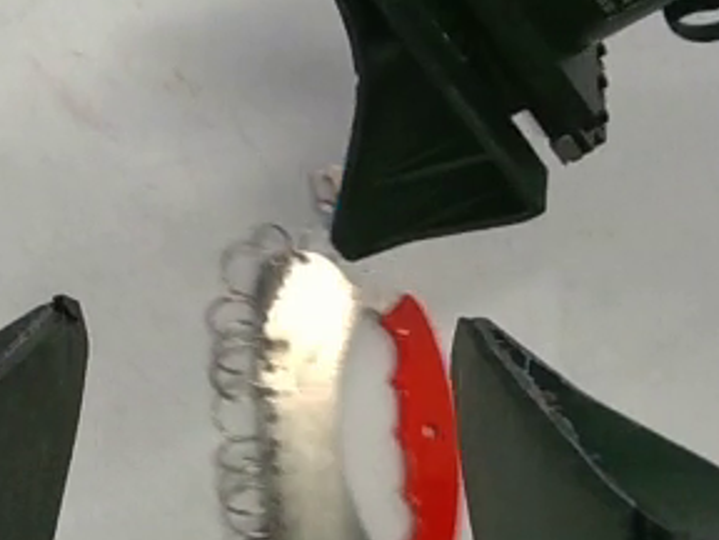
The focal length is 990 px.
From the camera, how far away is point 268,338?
0.40 m

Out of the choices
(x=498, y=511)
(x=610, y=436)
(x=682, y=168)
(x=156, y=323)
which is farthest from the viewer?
(x=682, y=168)

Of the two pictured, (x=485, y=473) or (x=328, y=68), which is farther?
(x=328, y=68)

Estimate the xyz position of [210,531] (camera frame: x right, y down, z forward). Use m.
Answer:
(-0.056, 0.098, 0.372)

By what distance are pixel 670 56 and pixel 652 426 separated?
0.676ft

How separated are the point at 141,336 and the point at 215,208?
6.4 centimetres

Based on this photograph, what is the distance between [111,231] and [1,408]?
0.945 ft

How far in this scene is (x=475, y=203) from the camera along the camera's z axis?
0.989 ft

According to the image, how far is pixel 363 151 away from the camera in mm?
304

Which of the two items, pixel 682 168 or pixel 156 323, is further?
pixel 682 168

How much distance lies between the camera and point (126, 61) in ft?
1.36

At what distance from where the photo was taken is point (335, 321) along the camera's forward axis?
0.42m

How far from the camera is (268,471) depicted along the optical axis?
387 millimetres

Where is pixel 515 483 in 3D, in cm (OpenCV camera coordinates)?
(1.7, 2.3, 10.9)

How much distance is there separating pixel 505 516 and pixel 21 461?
5.8 centimetres

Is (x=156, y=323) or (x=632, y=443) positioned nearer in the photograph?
(x=632, y=443)

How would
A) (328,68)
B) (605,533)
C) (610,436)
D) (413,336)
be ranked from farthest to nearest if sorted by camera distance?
(328,68), (413,336), (610,436), (605,533)

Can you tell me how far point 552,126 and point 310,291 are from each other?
0.551 ft

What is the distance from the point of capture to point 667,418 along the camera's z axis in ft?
1.54

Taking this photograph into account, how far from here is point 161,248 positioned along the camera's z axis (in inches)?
15.60

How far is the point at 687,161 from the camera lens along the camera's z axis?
0.52m

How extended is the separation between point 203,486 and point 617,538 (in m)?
0.32

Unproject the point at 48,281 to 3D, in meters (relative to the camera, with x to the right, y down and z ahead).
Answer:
(-0.121, 0.004, 0.375)
